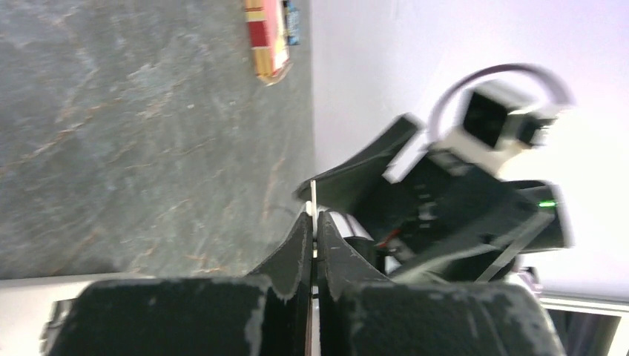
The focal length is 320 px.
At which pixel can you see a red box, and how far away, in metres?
(267, 37), 0.340 metres

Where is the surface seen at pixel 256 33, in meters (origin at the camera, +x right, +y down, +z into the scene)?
(-0.067, -0.154, 0.338)

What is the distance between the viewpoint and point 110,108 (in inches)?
6.58

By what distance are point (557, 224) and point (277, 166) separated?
1.069 feet

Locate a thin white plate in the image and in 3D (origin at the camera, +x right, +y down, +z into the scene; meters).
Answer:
(312, 194), at (-0.005, 0.011, 0.223)

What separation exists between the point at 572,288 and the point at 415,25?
0.729m

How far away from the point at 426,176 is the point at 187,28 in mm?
217

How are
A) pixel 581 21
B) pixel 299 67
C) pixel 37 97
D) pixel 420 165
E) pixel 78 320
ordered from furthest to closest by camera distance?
pixel 581 21, pixel 299 67, pixel 420 165, pixel 37 97, pixel 78 320

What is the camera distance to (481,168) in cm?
23.4

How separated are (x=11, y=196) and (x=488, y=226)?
23.8 cm

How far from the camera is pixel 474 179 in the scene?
233 mm

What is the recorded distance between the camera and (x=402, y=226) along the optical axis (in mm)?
260

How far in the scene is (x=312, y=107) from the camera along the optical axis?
672 mm

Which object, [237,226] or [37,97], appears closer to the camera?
[37,97]

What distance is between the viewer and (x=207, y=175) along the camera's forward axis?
26.7 centimetres

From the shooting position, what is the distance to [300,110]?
57.7 cm

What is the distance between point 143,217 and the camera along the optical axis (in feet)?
0.640

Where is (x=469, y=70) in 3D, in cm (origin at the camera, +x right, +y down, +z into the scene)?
(30.6, -22.2, 64.9)

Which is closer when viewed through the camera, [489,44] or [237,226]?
[237,226]
